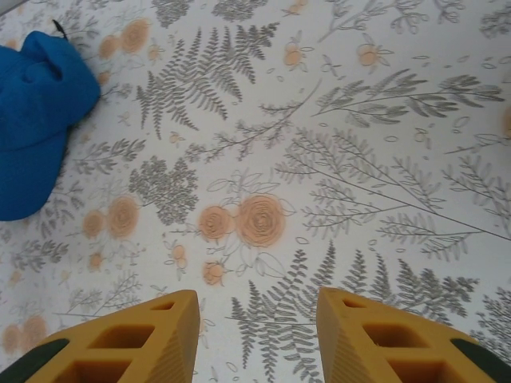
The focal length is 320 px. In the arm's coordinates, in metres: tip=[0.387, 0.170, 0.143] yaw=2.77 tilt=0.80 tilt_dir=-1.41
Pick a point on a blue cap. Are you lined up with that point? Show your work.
Blue cap: pixel (49, 87)
Going straight down, the gripper lands at: (348, 278)
Gap right in the picture ~ -0.263 m
Gap up in the picture ~ 0.177 m
Picture right, in the arm's axes = (cos(yaw), sin(yaw)) = (cos(2.77), sin(2.77)) = (-0.932, 0.363)
Picture up, in the arm's axes = (-sin(yaw), cos(yaw)) = (-0.363, -0.932)
Move = gap right * picture right + gap up * picture up = -0.263 * (-0.932, 0.363) + 0.177 * (-0.363, -0.932) = (0.181, -0.260) m
New position = tip + move = (0.387, 0.170) + (0.181, -0.260) = (0.568, -0.090) m
Length of the move = sqrt(0.181**2 + (-0.260)**2) = 0.317 m
Lined up (within 0.02 m)? 0.317 >= 0.02, so no
